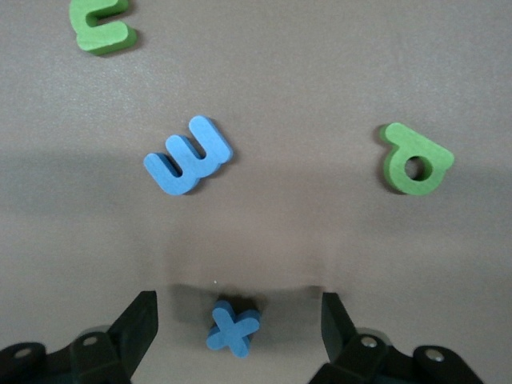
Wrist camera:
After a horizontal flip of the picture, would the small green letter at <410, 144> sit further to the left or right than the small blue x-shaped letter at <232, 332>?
Left.
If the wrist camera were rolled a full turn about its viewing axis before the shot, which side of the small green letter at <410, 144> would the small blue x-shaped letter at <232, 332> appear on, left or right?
Left.
